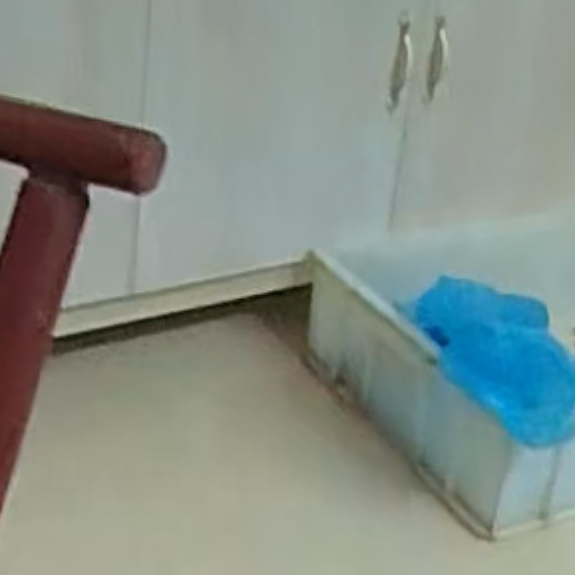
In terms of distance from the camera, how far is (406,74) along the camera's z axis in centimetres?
152.5

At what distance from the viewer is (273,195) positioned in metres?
1.63

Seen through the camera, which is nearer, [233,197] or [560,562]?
[560,562]

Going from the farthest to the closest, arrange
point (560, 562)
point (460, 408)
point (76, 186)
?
1. point (460, 408)
2. point (560, 562)
3. point (76, 186)

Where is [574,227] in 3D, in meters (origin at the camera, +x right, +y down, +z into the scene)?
(0.409, -0.085, 1.647)

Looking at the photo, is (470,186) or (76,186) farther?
(470,186)

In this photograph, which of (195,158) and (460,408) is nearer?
(460,408)

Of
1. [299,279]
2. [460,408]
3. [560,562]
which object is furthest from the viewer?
[299,279]

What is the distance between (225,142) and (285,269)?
0.19 meters

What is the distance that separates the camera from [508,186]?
5.478 feet

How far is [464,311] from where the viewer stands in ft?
4.27

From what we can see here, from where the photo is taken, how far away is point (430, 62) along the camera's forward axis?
1533mm

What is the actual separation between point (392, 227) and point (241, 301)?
0.812 feet

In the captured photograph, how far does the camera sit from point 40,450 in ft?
4.33

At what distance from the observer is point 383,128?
157.5 centimetres

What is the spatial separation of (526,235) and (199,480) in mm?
607

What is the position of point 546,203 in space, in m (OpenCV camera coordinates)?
(0.369, -0.119, 1.648)

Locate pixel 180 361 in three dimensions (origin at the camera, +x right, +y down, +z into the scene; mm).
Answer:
(-140, 96, 1524)

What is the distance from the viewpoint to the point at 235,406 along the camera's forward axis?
1446mm

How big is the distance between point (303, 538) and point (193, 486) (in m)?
0.14

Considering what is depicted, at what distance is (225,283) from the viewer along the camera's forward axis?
156.3 centimetres

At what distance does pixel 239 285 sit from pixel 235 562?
43.5cm

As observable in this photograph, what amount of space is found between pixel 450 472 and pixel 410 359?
15.0 centimetres
